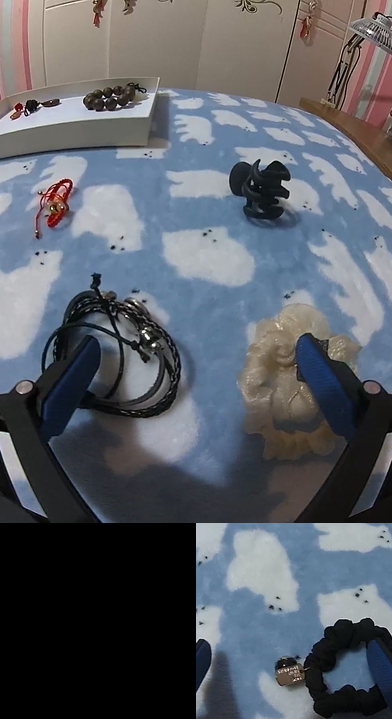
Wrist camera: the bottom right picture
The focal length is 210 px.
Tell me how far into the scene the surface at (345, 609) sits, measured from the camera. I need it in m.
0.145 m.

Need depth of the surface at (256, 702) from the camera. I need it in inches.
4.6 in.

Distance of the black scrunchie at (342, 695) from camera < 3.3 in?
No.

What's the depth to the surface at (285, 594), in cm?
14.7 cm.

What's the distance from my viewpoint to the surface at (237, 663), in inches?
4.9 in.

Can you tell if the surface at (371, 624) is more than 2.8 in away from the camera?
Yes.

